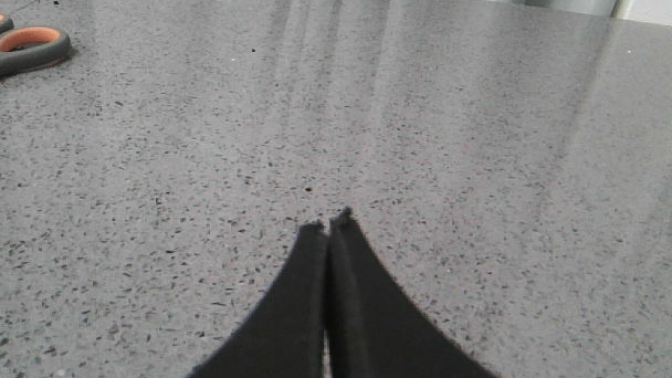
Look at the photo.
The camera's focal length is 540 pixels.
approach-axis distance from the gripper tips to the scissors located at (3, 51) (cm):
23
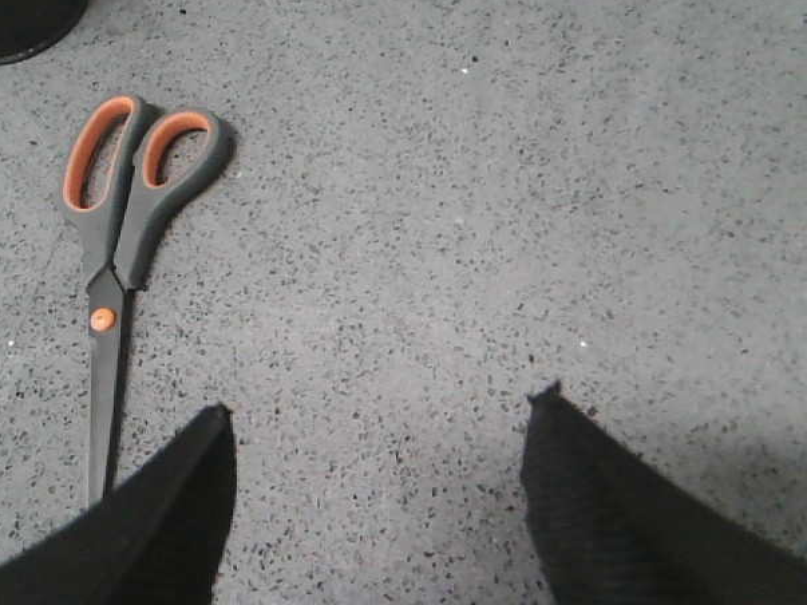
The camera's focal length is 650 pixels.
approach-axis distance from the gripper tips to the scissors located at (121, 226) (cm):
19
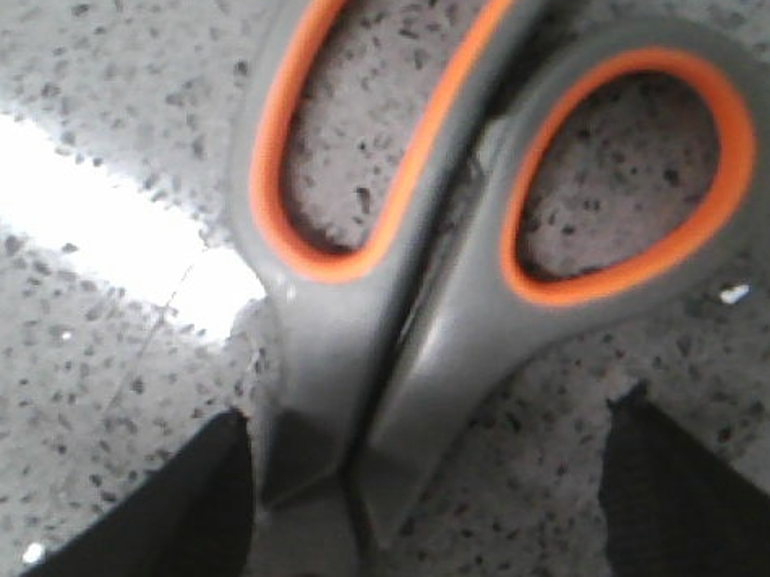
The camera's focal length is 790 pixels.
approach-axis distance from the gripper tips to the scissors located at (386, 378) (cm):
1
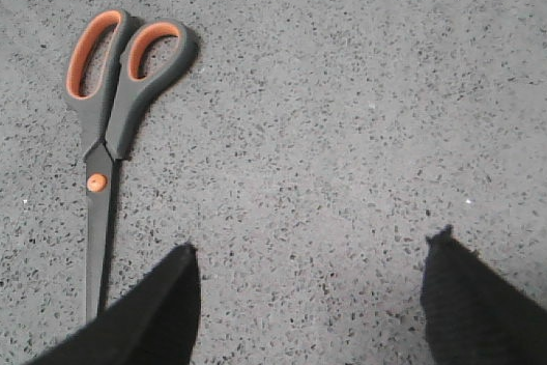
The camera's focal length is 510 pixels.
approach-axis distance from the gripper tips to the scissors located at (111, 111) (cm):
18
